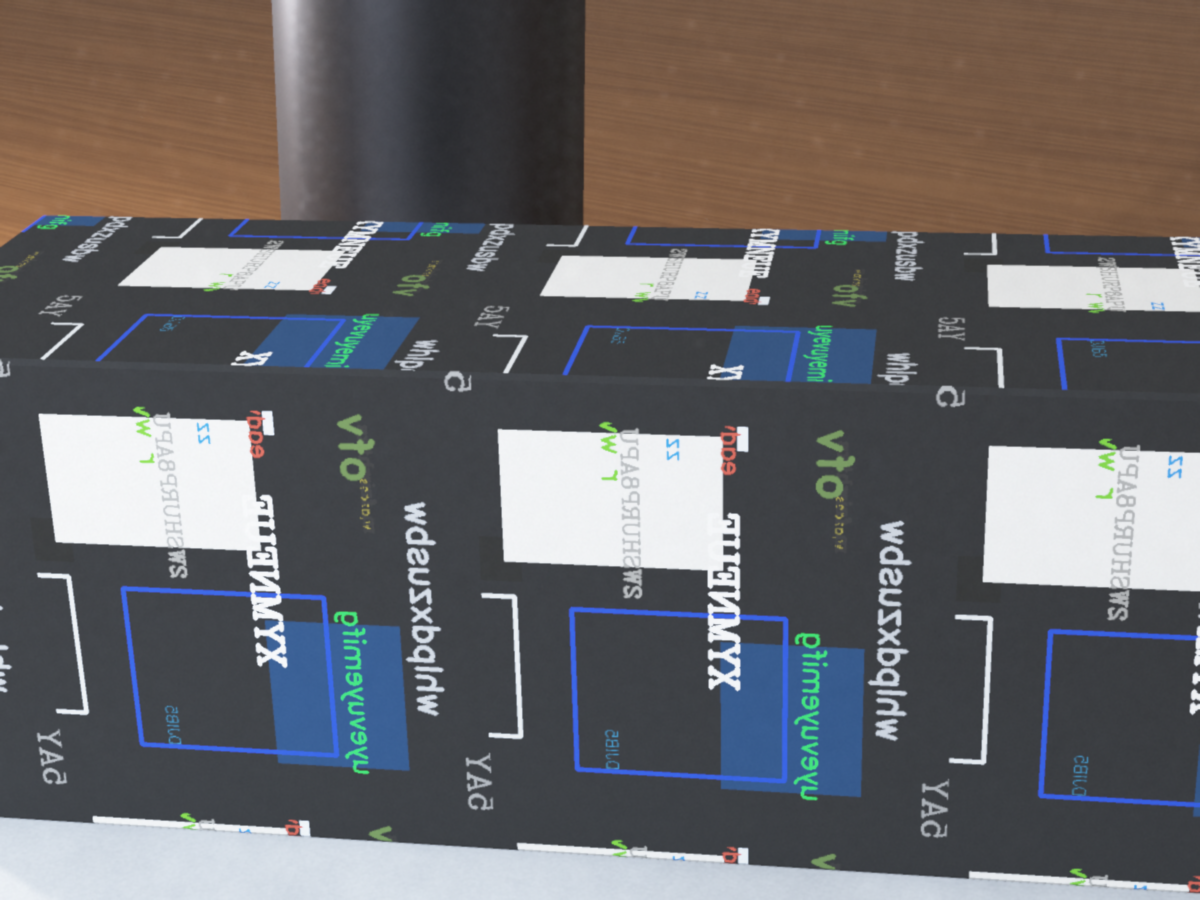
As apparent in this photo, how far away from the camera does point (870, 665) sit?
12.08 inches

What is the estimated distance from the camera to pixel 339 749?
0.326m

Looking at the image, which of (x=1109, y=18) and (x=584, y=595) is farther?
(x=1109, y=18)

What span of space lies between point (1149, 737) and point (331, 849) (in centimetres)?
12.3

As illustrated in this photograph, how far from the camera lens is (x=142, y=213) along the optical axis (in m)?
1.231

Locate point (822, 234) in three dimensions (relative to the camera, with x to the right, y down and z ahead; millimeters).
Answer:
(37, -35, 356)

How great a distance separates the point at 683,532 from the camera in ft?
0.995

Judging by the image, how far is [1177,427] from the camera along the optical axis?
0.286 metres

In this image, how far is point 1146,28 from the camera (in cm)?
162.7

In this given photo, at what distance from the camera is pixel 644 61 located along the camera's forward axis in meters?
1.566

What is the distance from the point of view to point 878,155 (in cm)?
130.7

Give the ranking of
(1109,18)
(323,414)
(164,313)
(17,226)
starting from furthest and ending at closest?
(1109,18) > (17,226) > (164,313) > (323,414)

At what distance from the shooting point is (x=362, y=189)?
509mm

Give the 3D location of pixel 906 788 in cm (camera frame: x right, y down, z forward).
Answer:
(4.4, 4.9, 31.3)

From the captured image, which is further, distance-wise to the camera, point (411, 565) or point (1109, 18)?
point (1109, 18)

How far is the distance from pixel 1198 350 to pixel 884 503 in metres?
0.049

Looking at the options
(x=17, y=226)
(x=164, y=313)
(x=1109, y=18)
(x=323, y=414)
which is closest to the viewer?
(x=323, y=414)

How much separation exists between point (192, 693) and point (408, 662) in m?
0.035

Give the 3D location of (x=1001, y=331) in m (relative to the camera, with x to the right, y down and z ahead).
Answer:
(0.057, -0.017, 0.310)

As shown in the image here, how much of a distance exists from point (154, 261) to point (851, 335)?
0.384ft

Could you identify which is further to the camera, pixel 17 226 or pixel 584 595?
pixel 17 226

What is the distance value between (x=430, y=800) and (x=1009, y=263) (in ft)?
0.401

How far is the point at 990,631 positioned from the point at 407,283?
4.13 inches
